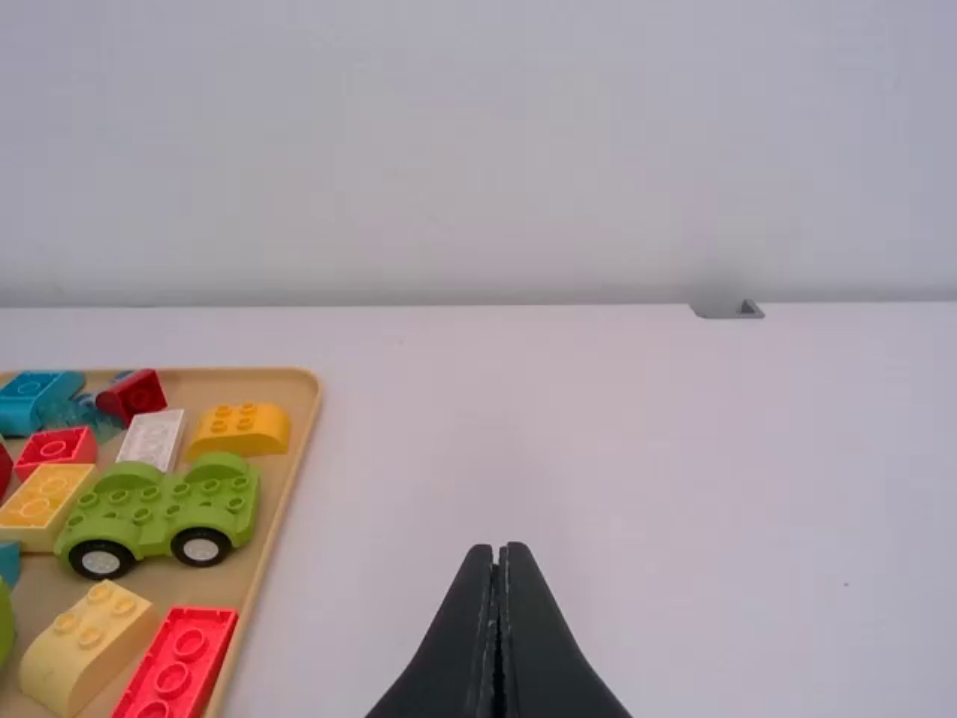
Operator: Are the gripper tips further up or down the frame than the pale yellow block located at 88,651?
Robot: up
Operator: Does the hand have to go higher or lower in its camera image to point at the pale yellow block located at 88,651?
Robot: down
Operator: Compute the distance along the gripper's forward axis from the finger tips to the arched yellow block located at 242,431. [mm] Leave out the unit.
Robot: 247
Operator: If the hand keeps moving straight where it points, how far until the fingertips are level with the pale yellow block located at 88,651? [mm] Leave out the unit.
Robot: 100
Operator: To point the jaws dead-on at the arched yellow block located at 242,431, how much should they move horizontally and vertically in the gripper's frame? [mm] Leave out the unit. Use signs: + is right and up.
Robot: -160, -131
